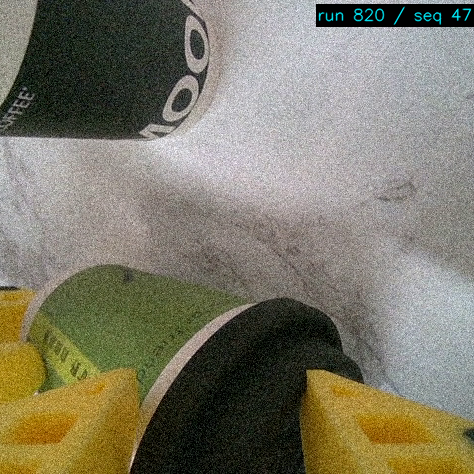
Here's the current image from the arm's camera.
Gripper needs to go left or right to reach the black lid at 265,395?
Right
